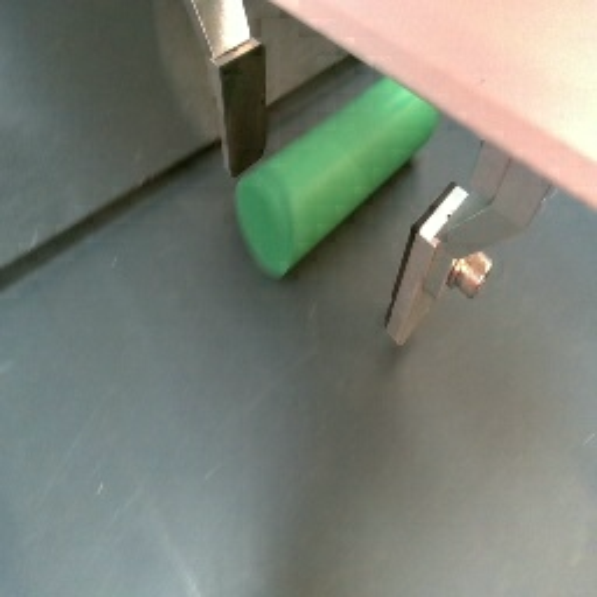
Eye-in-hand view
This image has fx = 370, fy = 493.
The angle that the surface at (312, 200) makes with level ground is 51 deg.
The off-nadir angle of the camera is 38 deg.
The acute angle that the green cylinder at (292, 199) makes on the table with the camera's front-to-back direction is 48 deg.
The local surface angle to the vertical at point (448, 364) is 90 deg.
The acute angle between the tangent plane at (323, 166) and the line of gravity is 62 deg.
